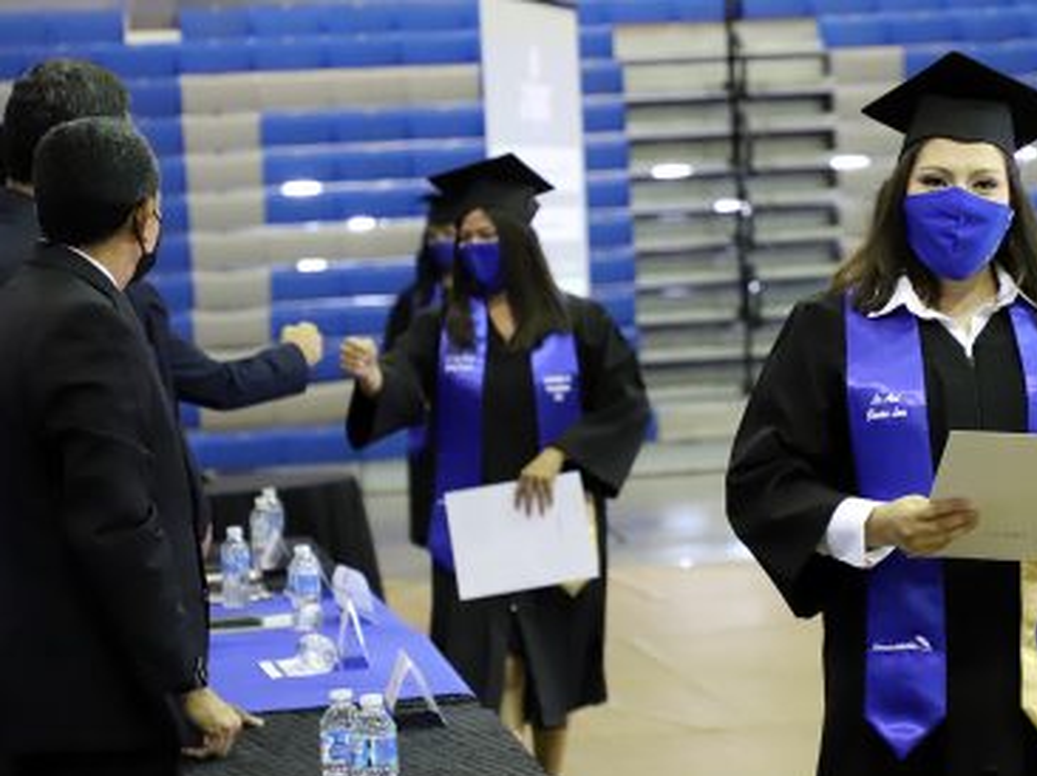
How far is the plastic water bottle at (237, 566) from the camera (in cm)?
557.4
